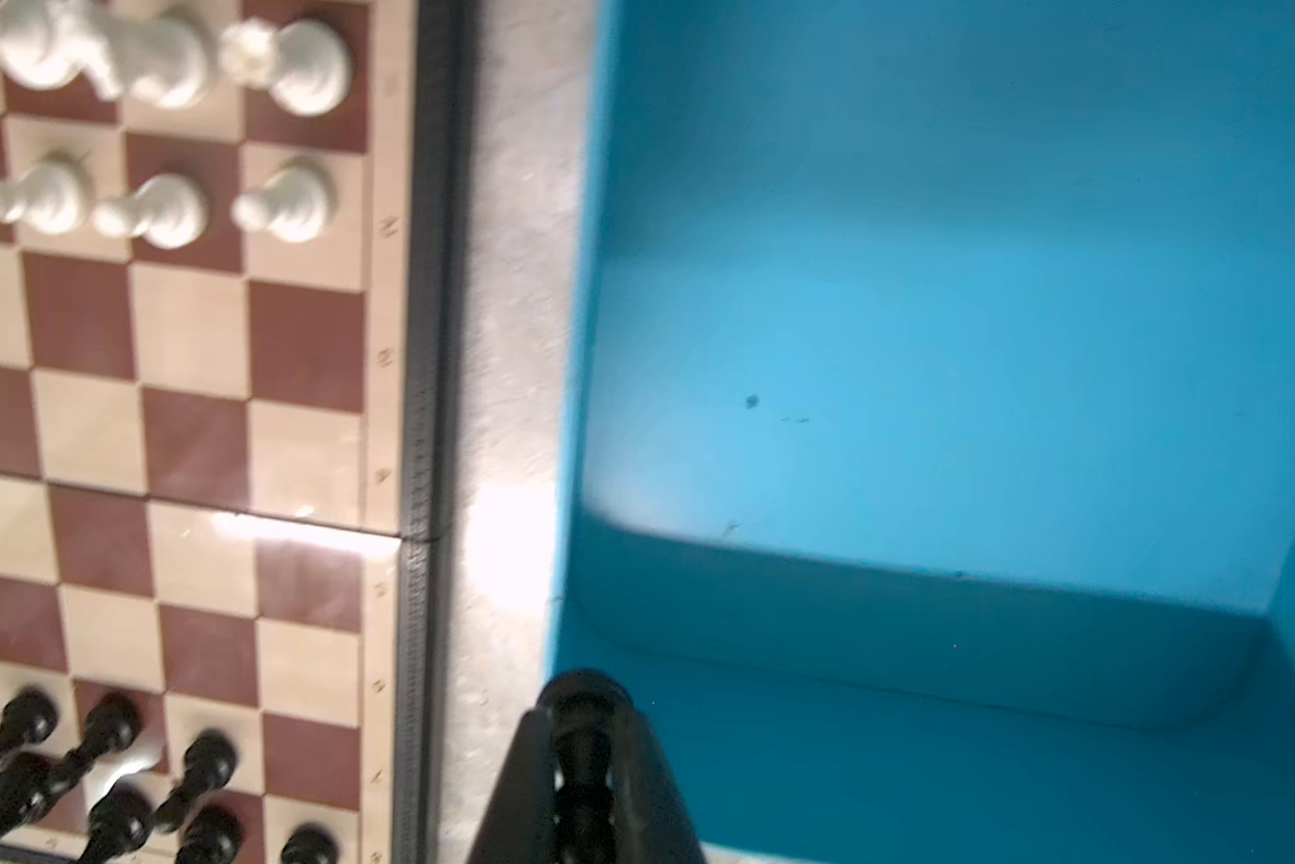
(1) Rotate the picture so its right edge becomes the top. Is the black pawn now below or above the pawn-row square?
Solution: Above.
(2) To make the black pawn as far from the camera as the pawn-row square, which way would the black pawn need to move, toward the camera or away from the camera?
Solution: Away from the camera.
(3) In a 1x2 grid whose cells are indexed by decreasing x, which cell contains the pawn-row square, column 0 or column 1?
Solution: Column 1.
